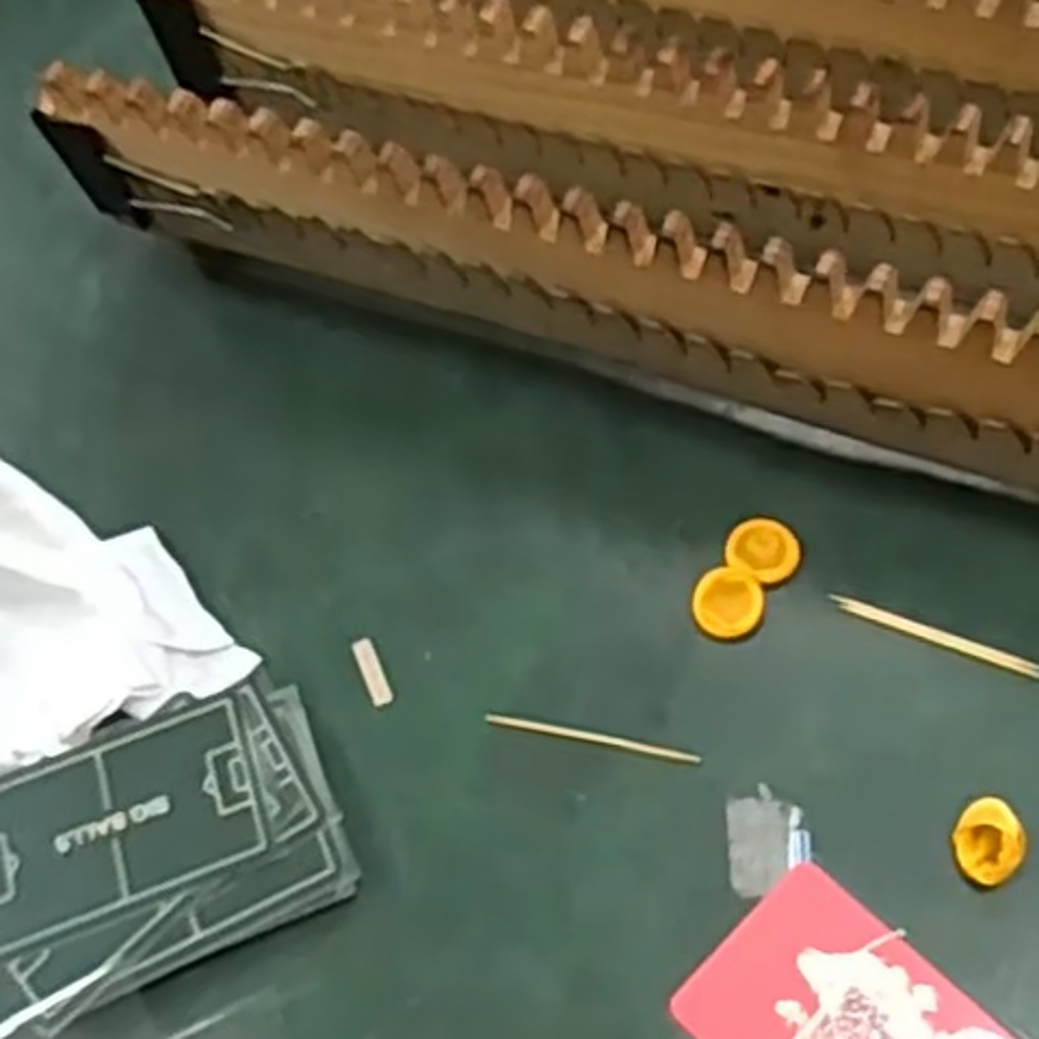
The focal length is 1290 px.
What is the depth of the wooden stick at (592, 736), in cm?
36.1
